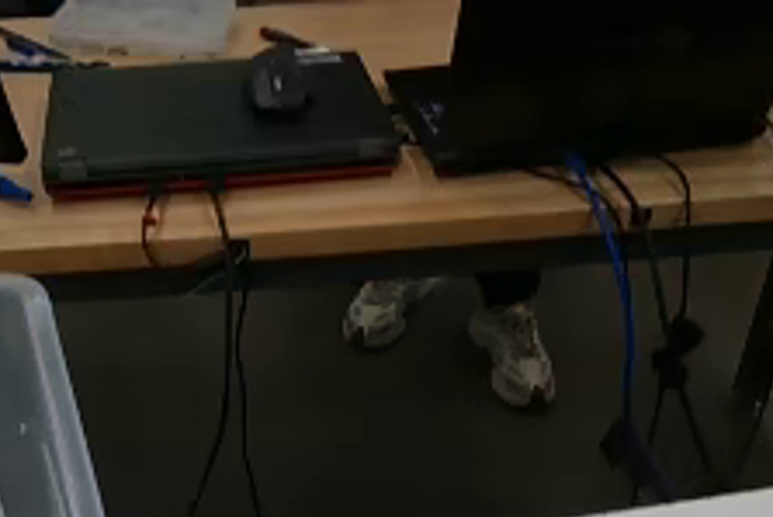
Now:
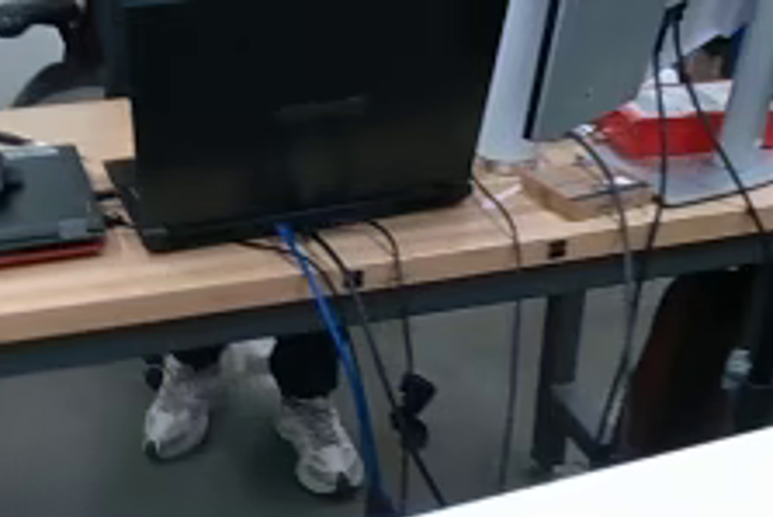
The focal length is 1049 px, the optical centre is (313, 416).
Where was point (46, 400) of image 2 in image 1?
hidden
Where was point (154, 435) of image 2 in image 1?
[362, 323]
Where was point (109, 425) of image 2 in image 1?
[311, 313]
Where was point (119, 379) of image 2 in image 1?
hidden
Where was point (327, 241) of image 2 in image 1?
[619, 176]
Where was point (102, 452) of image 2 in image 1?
[304, 340]
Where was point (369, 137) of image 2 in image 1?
[677, 74]
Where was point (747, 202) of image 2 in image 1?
out of view
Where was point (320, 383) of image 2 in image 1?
[529, 293]
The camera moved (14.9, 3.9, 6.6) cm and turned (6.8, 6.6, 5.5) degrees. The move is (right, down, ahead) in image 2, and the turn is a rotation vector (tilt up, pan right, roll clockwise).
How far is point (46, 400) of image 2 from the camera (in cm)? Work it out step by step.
Match in image 1: hidden, so can't triangulate
Depth by eye ≈ 222.7 cm
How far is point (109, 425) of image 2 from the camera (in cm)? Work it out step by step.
Match in image 1: (311, 313)
Lens distortion: small
With the camera's turn undone = (311, 313) rotated by (-6.8, -6.6, -5.5) degrees = (186, 444)
Disparity in x = 186 - 109 = 77 px
Pixels from centre = 186 - 313 = -127 px
Depth = (focal length * move right - pixels from centre * move ahead) / disparity = (1049 * 14.9 - (-127) * 6.6) / 77 = (15630.1 - (-838.2)) / 77 = 16468.3 / 77 = 213.9 cm
